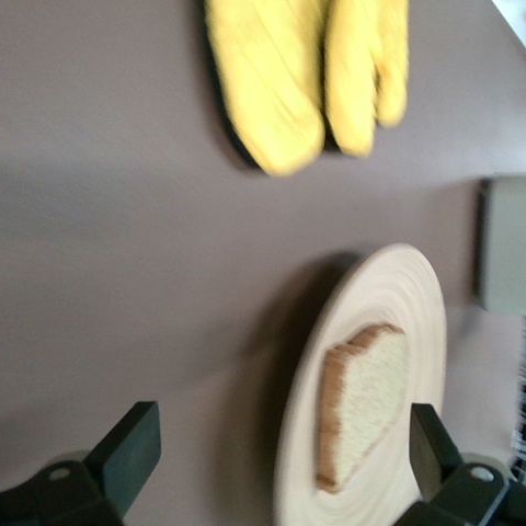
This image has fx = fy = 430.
The plate located at x=391, y=287, relative to the gripper: left side or right side? right
How much more must the gripper move forward for its fingers to be level with the bread located at x=365, y=372? Give it in inches. Just the number. 6.6
How far apart sideways are the gripper tips and the bread located at x=365, y=372, and in what direction? Give it in inches. Just the number. Use signs: + is right. 2.1
by how far is the plate located at x=391, y=287 above or below the gripper axis in the wrist cam image
Give it in inches. Just the number. Positive means up. 0.9
Going 20 in along the direction the fingers point: short of the plate located at x=391, y=287 still? (Y/N) N.
